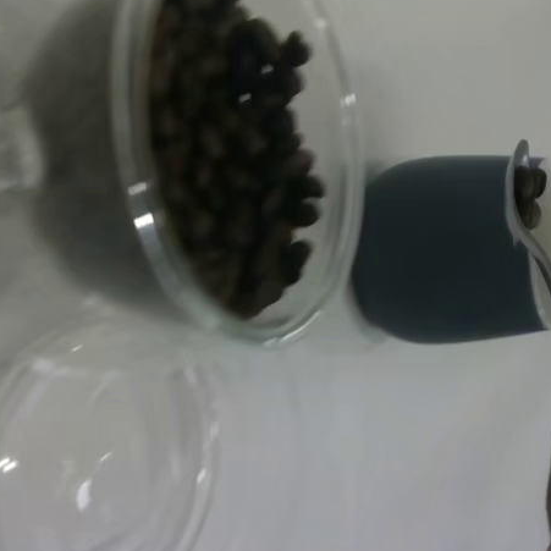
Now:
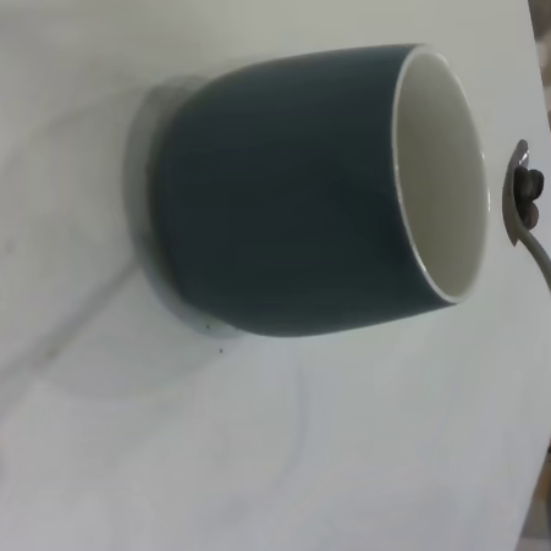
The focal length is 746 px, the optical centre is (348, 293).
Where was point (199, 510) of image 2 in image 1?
[345, 454]
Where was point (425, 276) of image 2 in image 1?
[541, 299]
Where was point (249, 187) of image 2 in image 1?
[431, 228]
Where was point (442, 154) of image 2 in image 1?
[546, 235]
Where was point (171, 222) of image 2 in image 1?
[367, 248]
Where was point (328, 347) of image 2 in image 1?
[424, 377]
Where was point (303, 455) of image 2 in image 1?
[402, 449]
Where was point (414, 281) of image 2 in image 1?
[533, 301]
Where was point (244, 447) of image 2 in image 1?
[372, 424]
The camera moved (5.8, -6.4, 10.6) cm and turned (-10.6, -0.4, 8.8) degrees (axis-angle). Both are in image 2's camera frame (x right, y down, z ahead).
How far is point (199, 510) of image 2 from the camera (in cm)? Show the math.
Match in image 1: (345, 454)
Lens distortion: small
Without the rotation = (345, 454) rotated by (10.6, 0.4, -8.8) degrees = (364, 312)
Parallax in y = 312 − 510 = -198 px
Pixels from centre = 312 − 293 = 19 px
Depth = (focal length × move down − pixels from centre × move ahead) ÷ parallax = (746 × (-6.4) − 19 × 10.6) ÷ (-198) = (-4774.4 − 201.4) ÷ (-198) = -4975.8 ÷ (-198) = 25.1 cm
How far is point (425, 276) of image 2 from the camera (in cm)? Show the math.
Match in image 1: (541, 299)
Lens distortion: small
Without the rotation = (541, 299) rotated by (10.6, 0.4, -8.8) degrees = (538, 129)
Parallax in y = 129 − 276 = -147 px
Pixels from centre = 129 − 293 = -164 px
Depth = (focal length × move down − pixels from centre × move ahead) ÷ parallax = (746 × (-6.4) − (-164) × 10.6) ÷ (-147) = (-4774.4 − (-1738.4)) ÷ (-147) = -3036 ÷ (-147) = 20.7 cm
